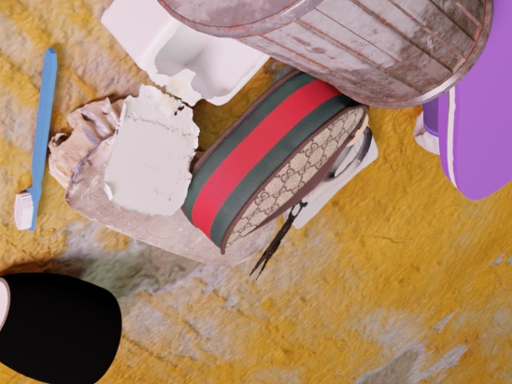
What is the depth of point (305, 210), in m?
0.733
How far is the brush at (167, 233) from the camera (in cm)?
68.7
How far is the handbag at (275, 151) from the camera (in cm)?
65.4
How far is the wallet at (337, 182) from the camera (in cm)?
80.1
